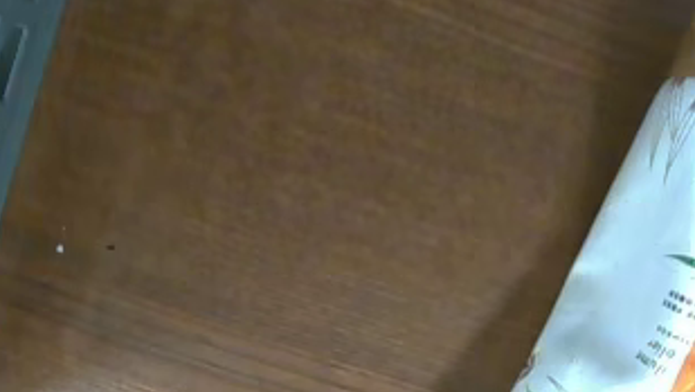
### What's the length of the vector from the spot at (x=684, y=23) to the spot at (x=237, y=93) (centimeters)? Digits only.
17.5

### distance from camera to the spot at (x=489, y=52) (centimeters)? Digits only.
29.1

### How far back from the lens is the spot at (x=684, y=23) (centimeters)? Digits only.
28.4

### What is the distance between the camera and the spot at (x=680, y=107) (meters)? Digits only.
0.245

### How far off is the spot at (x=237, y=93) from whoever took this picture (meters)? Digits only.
0.300

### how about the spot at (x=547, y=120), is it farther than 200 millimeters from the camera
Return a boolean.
True

